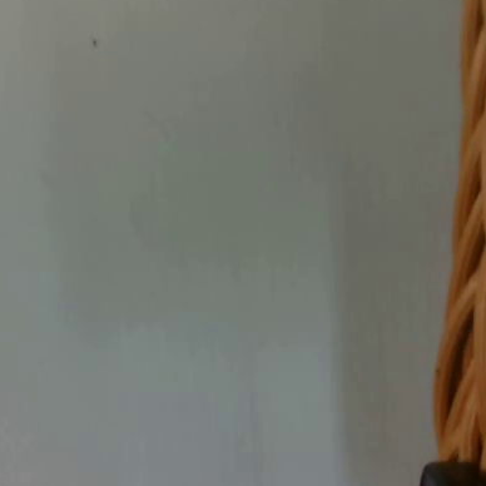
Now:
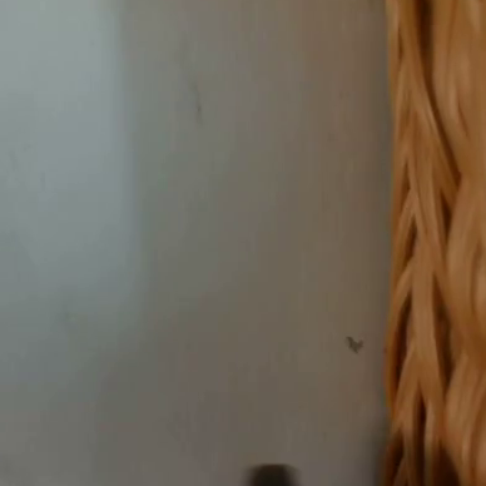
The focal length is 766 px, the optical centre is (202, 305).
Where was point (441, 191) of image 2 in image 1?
moved
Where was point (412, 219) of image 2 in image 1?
moved
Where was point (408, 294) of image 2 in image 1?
moved
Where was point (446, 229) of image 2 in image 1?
moved
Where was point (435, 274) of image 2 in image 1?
moved
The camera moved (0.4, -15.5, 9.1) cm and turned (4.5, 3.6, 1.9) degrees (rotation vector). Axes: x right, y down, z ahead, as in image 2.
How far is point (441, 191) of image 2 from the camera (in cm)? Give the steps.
Match in image 1: it moved, so can't triangulate
Depth by eye ≈ 11.0 cm
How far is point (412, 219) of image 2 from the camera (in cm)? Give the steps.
Match in image 1: it moved, so can't triangulate
Depth by eye ≈ 11.9 cm
